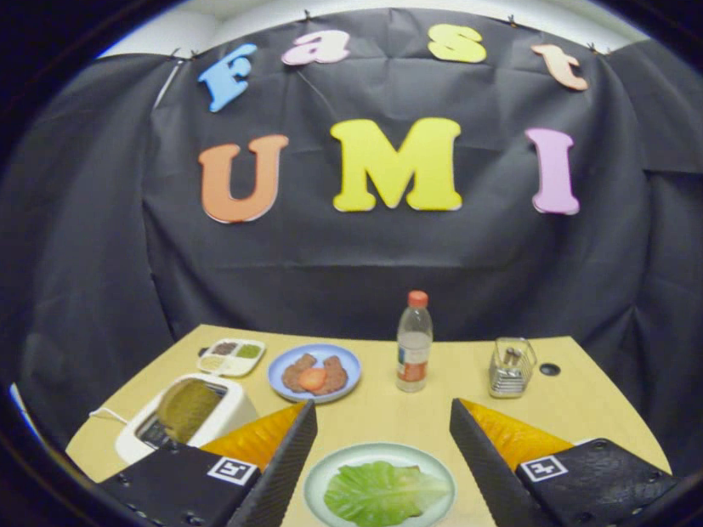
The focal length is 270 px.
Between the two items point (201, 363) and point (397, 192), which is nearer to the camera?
point (201, 363)

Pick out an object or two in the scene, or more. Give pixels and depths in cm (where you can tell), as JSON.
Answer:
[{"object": "small wire holder", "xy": [512, 368]}, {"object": "clear bottle", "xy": [415, 343]}, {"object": "leafy greens", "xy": [382, 494]}, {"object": "white toaster", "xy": [217, 416], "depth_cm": 23.4}, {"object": "small white compartment tray", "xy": [231, 358], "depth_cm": 59.1}, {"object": "blue plate", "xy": [280, 366], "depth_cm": 56.8}]

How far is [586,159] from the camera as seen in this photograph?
552 millimetres

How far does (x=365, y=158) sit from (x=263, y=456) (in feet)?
2.566

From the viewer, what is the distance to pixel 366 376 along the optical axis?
54.9cm

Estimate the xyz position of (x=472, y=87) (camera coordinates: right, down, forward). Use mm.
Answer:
(332, -625, 596)

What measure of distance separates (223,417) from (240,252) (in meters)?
0.663

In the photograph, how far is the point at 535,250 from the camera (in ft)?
2.250

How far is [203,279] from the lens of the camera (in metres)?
0.840

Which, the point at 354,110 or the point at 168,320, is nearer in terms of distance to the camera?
the point at 354,110

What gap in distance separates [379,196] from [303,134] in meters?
0.326

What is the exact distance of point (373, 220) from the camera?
767 millimetres

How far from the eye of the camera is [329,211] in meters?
0.779

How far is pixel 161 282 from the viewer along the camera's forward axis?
0.830m

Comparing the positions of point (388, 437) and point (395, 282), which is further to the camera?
point (395, 282)

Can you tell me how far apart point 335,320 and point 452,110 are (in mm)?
811

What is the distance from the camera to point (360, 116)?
69.2 cm

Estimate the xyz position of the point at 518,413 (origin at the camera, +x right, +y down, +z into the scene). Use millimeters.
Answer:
(300, 314, 358)
